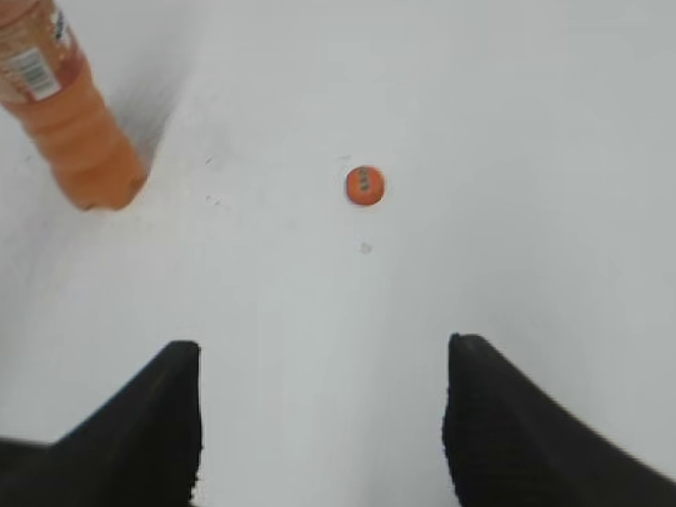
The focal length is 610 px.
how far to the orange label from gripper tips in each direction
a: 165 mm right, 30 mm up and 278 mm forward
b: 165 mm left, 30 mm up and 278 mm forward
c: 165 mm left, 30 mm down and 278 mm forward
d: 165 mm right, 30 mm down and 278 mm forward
b

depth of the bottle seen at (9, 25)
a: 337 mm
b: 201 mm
a

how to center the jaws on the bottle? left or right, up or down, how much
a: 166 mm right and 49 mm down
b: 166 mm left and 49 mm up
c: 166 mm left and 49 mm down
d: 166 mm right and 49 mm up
b

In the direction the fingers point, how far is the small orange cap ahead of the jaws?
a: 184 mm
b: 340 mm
b

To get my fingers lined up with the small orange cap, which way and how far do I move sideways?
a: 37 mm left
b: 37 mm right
b

